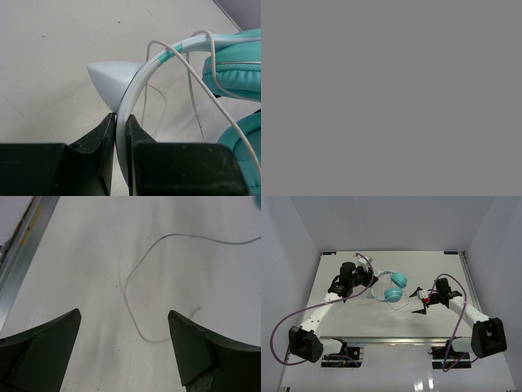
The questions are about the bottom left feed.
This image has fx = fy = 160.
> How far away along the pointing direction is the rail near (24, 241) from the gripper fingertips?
6.7 inches
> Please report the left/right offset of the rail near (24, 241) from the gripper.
7.2 inches left
